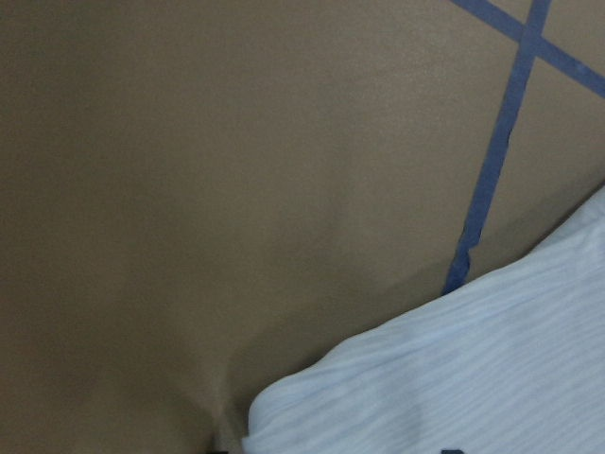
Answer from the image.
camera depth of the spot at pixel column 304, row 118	16.4 centimeters
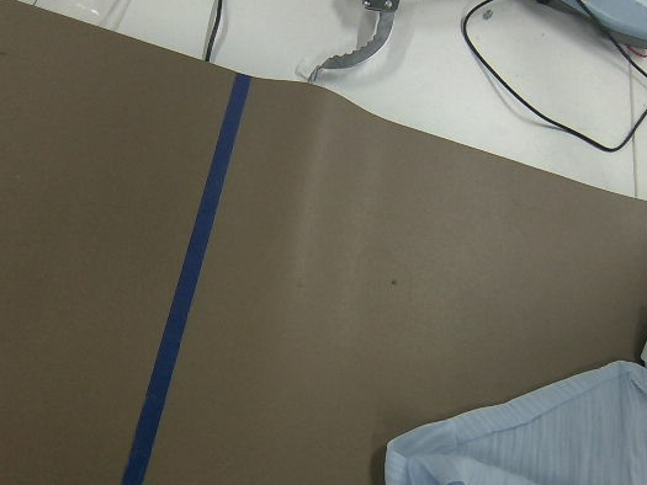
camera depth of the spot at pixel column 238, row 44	51.5 centimeters
